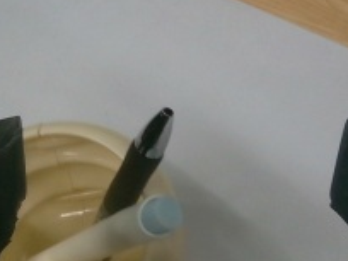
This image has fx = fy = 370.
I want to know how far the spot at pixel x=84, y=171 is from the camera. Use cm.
18.8 cm
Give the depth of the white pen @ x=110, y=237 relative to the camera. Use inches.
5.1 in
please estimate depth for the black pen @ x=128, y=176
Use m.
0.122 m
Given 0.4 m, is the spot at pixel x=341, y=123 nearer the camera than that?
Yes
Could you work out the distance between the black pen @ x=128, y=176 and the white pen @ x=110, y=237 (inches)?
0.9 in
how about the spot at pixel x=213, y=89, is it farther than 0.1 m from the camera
Yes
